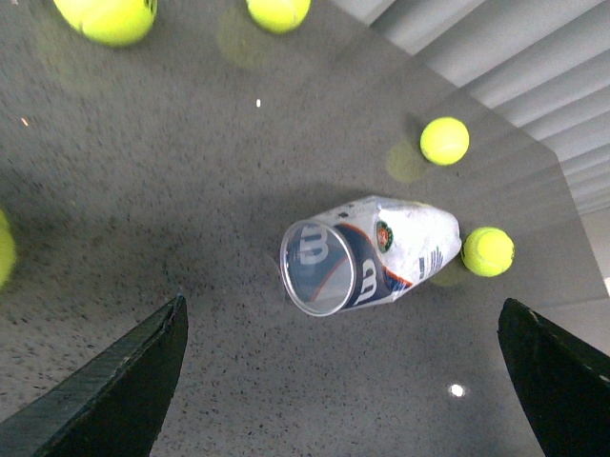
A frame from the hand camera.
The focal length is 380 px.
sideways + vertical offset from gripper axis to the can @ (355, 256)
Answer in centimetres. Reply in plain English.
The alignment correction needed for the can @ (355, 256) in the gripper's own frame is 2.9 cm right and 8.8 cm down.
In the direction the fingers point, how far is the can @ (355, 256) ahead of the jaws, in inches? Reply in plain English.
The remaining forward travel before the fingers are even with the can @ (355, 256) is 6.4 in.
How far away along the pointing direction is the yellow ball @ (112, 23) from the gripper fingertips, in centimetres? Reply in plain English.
Moving straight along its axis, the tool tip reaches the level of the yellow ball @ (112, 23) after 21.8 cm.
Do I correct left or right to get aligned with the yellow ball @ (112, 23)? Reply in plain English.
Aligning the TCP with the yellow ball @ (112, 23) requires a shift to the left.
